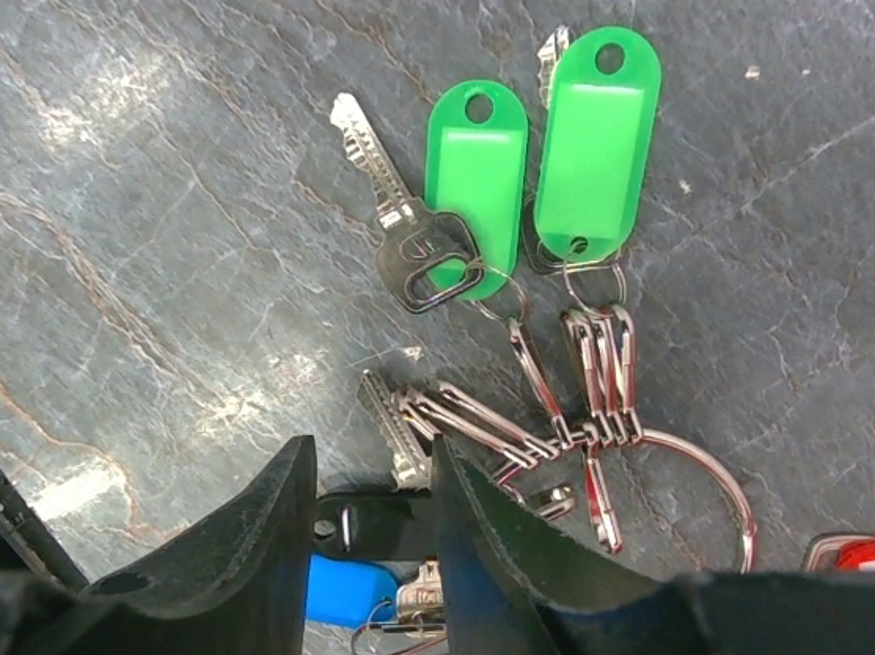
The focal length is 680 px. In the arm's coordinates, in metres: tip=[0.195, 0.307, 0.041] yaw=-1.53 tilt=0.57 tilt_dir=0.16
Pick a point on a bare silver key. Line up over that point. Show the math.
Bare silver key: pixel (428, 236)
Where the gripper would land: (381, 409)
Gap right in the image ~ 0.011 m
Gap up in the image ~ 0.044 m
Image right, in the arm's axes = (cos(yaw), sin(yaw)) = (cos(-1.53), sin(-1.53)) = (0.041, -0.999)
Image up, in the arm's axes = (-sin(yaw), cos(yaw)) = (0.999, 0.041)
Move = gap right * image right + gap up * image up = 0.011 * (0.041, -0.999) + 0.044 * (0.999, 0.041) = (0.044, -0.009) m
Target = tip + move = (0.195, 0.307) + (0.044, -0.009) = (0.239, 0.298) m
Distance to move = sqrt(0.044**2 + (-0.009)**2) = 0.045 m
Lined up before the move (within 0.02 m)? 0.045 >= 0.02, so no
